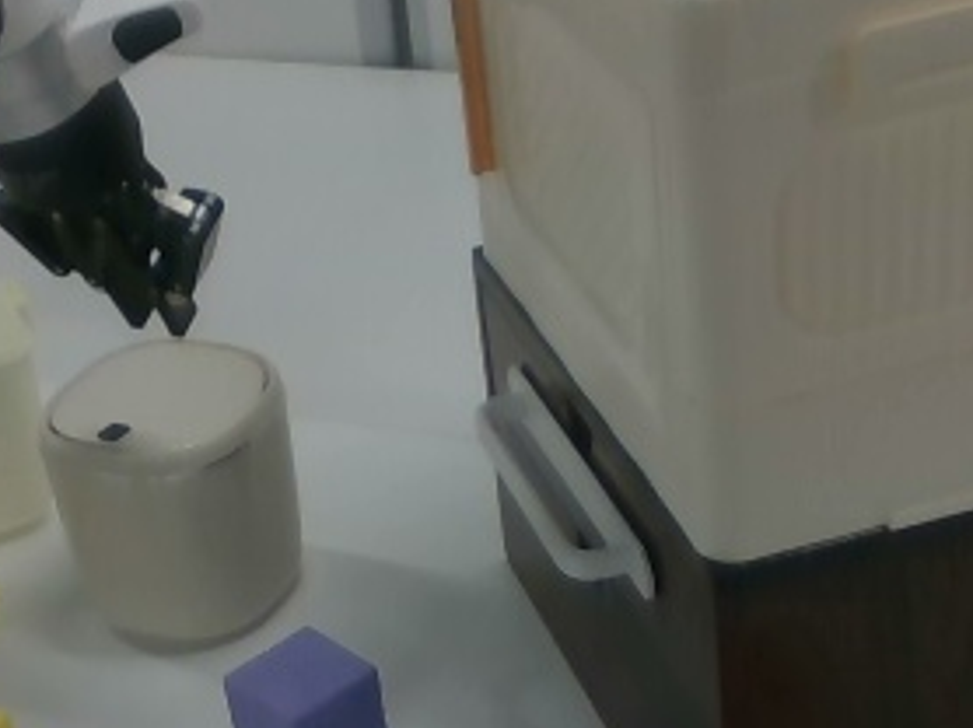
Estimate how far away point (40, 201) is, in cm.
101.0
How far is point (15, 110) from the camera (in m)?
0.952
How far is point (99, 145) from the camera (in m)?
0.994
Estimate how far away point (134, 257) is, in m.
1.061
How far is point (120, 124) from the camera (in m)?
1.003
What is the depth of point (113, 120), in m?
0.996
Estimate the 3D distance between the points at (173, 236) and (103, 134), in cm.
6.8
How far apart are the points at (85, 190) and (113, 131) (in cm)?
3.1
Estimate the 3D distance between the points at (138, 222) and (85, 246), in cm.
4.7
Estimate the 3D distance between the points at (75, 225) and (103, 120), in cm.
8.5
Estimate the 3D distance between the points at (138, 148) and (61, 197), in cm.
4.5
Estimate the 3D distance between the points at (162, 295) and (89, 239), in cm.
4.7
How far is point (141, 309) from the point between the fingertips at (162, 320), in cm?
1.3
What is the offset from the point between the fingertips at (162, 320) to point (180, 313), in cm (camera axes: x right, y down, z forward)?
1.1, -0.1, -2.6
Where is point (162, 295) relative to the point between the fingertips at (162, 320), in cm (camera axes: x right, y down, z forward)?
0.4, -0.8, -4.5
